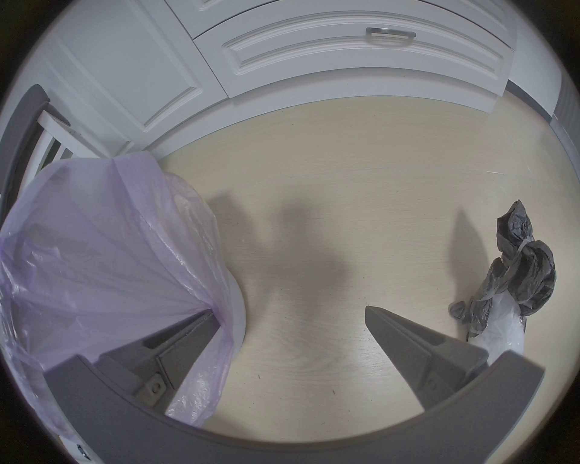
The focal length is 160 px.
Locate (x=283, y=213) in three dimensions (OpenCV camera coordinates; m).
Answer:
(-0.009, -0.029, 0.243)

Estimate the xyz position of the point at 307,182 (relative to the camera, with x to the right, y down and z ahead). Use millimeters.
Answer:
(29, -82, 250)

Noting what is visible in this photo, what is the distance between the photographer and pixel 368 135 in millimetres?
249

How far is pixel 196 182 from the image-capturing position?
34.8cm

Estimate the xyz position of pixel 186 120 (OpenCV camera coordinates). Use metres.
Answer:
(-0.319, -0.346, 0.365)

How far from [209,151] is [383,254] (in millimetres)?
477

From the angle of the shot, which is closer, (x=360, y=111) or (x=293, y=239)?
(x=293, y=239)

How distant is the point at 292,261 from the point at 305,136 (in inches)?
9.83

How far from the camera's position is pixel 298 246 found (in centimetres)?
21.9

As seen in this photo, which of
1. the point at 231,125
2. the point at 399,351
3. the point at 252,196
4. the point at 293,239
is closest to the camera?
the point at 399,351

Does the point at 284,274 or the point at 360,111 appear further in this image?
the point at 360,111

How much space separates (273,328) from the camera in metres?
0.19

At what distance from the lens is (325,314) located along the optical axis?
17.8 centimetres

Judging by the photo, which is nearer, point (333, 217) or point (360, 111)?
point (333, 217)

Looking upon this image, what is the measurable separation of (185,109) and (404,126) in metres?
0.56

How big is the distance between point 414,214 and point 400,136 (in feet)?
0.54

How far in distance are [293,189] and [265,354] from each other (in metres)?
0.25

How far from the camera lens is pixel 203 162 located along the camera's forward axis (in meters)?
0.37

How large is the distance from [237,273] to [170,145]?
1.909 ft

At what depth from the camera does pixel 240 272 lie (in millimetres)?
231

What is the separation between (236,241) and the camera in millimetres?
252

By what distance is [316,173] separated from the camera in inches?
9.88

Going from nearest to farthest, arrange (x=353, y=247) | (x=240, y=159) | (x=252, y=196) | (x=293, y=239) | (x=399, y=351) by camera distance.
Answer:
1. (x=399, y=351)
2. (x=353, y=247)
3. (x=293, y=239)
4. (x=252, y=196)
5. (x=240, y=159)
